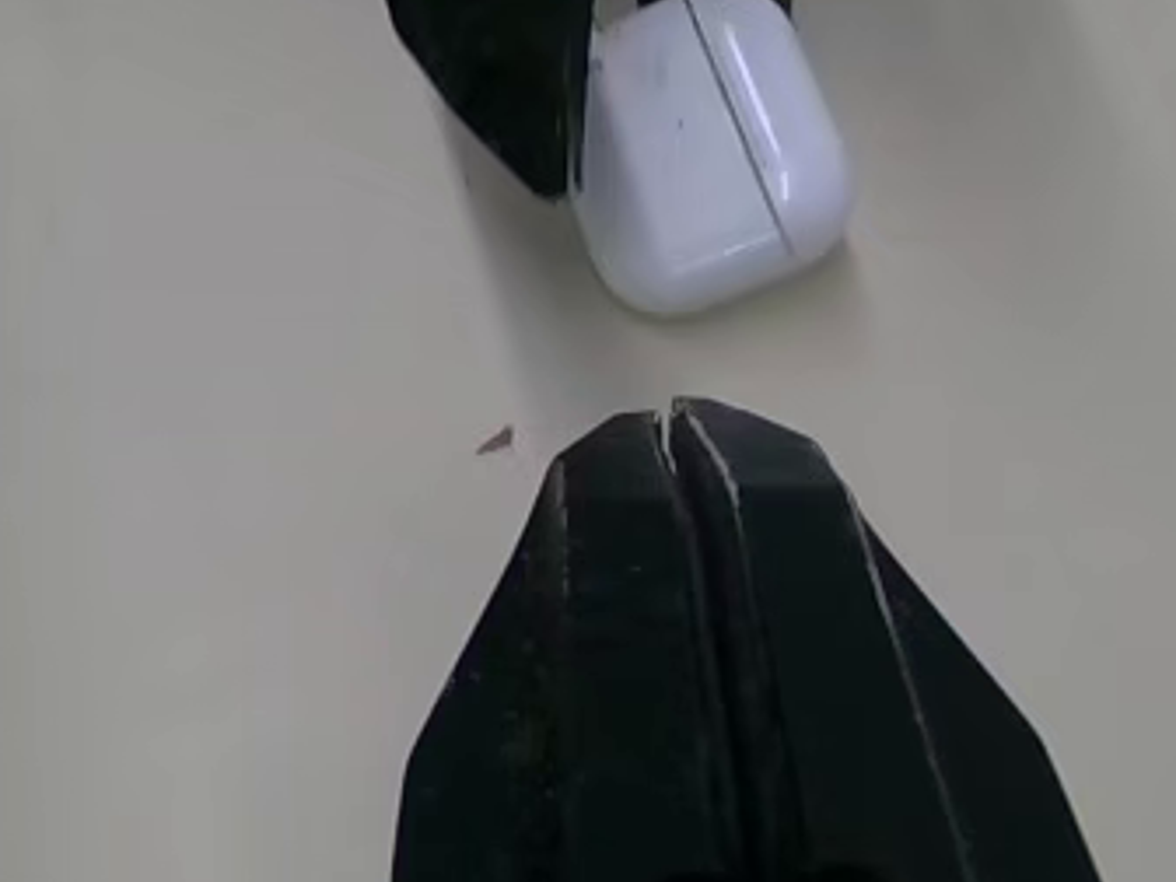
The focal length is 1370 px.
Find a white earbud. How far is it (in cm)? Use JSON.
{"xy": [715, 169], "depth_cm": 21.8}
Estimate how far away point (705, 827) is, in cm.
6.1
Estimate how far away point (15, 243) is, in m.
0.228
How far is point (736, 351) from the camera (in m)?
0.233
